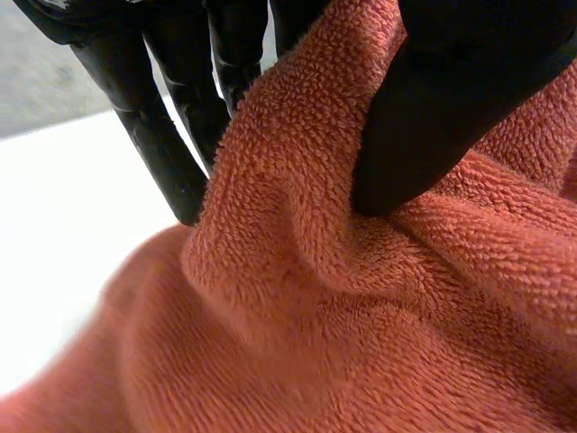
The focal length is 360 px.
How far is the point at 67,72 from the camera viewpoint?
0.572 metres

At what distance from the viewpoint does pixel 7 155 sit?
45.3 cm

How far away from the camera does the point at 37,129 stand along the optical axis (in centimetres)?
55.4

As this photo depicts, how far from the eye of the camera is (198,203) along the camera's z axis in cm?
12.0

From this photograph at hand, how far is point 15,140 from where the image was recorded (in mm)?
515

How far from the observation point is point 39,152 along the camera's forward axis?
45.9 cm

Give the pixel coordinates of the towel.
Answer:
[315, 299]
